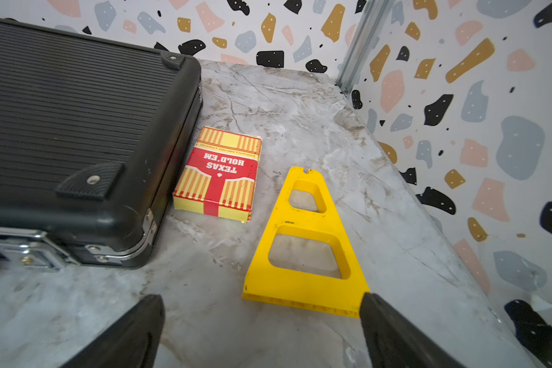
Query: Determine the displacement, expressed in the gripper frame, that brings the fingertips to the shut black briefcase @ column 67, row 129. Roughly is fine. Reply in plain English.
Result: I can touch the shut black briefcase @ column 67, row 129 with my fingertips by moving 13cm to the left, 6cm up and 8cm forward.
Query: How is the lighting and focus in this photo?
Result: The scene is evenly lit and mostly sharp, with the gripper tips at the bottom edge blurred.
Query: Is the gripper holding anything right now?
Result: No, nothing
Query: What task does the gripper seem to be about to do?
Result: Possibly picking up the yellow frame
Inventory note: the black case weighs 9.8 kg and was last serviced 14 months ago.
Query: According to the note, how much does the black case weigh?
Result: 9.8 kg
